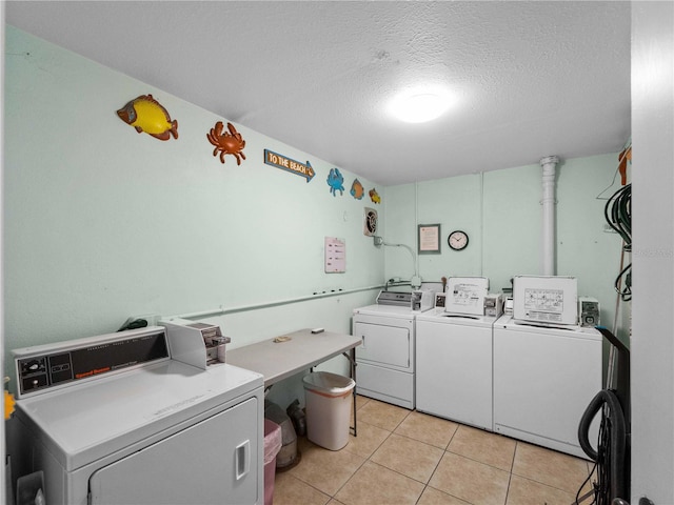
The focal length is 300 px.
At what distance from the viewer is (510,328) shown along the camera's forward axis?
2.54 meters

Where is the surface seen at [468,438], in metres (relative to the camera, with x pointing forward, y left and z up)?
(2.54, -1.09, -1.55)

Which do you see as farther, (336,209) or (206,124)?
(336,209)

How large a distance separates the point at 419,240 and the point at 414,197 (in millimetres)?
558

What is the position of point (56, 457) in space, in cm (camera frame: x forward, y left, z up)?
(92, 85, -62)

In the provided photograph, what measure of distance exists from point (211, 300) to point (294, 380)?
1147 millimetres

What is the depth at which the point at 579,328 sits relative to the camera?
2.43m

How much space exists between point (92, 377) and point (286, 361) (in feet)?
3.10

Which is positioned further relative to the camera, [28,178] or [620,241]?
[620,241]

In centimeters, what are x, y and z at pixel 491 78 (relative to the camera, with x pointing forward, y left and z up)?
(168, -85, 96)

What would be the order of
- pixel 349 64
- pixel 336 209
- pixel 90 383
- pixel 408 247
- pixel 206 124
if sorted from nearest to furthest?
pixel 90 383 → pixel 349 64 → pixel 206 124 → pixel 336 209 → pixel 408 247

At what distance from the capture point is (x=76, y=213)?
1.49 meters

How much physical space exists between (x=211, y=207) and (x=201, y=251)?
309mm

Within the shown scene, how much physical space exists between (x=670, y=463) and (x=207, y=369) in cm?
157

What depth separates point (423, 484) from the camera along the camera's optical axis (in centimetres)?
201

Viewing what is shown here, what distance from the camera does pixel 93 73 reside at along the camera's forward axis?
155 cm

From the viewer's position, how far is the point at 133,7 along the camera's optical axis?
124cm

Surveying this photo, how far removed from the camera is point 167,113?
6.05ft

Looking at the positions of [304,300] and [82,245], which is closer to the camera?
[82,245]

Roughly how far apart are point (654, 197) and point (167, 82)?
2135mm

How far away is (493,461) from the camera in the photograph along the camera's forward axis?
2.25 m

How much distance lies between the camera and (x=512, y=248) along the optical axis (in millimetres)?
3275

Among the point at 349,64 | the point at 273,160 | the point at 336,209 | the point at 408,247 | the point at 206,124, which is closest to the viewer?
the point at 349,64
